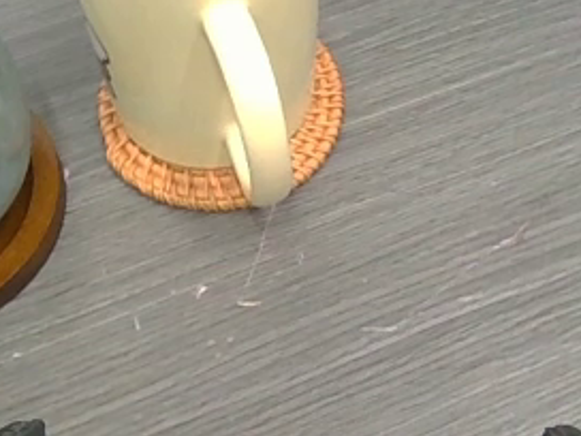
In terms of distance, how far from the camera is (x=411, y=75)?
35.3 centimetres

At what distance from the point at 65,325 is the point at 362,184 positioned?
0.402ft

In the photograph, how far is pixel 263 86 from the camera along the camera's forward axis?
0.798ft

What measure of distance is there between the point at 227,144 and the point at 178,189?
28 mm

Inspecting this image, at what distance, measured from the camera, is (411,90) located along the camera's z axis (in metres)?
0.349

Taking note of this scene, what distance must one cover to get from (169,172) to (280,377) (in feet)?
0.295

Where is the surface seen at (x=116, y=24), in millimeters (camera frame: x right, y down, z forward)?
(-53, -57, 265)

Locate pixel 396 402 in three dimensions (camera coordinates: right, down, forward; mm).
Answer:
(36, 63, 282)

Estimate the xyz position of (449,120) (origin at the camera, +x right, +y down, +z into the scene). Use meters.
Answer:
(0.063, -0.038, 0.341)

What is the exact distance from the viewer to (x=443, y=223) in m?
0.317

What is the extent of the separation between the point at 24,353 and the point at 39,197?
0.058m

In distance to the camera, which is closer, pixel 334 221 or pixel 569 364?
pixel 569 364

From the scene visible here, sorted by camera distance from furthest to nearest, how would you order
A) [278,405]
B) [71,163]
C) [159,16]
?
1. [71,163]
2. [278,405]
3. [159,16]

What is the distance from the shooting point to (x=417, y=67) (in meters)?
0.355

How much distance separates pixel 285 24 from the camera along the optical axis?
272 millimetres

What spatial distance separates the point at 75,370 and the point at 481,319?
0.144 meters

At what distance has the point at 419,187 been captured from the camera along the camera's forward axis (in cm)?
32.6

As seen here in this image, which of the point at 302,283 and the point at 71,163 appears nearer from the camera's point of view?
the point at 302,283

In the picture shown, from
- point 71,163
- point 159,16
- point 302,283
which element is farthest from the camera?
point 71,163

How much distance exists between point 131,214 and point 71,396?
74 mm

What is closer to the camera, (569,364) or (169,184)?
(569,364)

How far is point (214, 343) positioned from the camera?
0.964ft

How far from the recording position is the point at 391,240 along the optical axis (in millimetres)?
314
